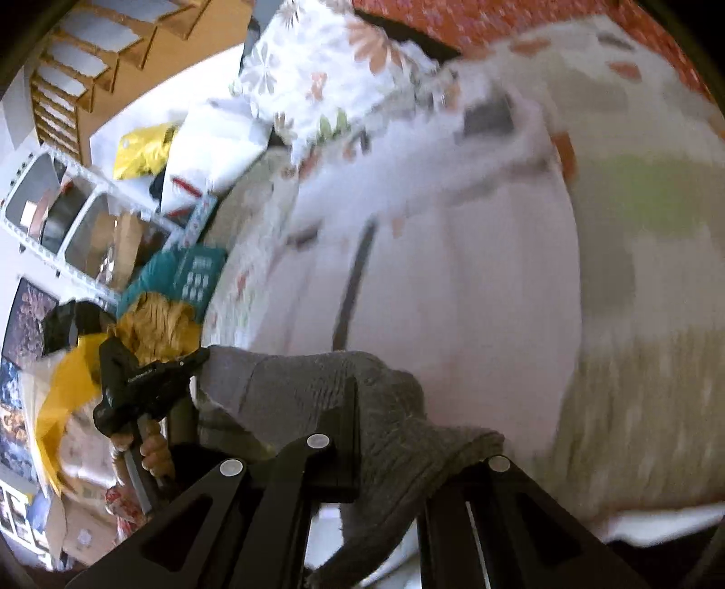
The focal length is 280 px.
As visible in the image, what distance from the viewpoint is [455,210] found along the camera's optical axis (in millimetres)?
236

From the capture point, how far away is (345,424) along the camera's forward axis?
0.10m

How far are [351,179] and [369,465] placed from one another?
43.4cm

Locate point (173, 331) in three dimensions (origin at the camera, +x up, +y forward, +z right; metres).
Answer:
(-0.049, 0.582, -0.459)

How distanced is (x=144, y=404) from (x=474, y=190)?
0.43m

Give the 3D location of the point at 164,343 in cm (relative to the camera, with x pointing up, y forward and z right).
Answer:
(-8.0, 58.5, -49.5)

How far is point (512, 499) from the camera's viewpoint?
0.05m

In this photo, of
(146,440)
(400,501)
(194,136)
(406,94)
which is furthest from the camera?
(194,136)

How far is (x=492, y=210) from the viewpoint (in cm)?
20.7

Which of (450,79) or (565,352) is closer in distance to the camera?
(565,352)

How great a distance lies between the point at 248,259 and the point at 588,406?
2.080 ft

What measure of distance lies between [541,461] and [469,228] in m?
0.19

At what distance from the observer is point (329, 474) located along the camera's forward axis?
2.85 inches

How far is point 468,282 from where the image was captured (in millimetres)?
200

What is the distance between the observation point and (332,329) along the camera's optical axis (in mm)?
288

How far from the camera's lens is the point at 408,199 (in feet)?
0.96

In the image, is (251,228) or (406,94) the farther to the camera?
(251,228)
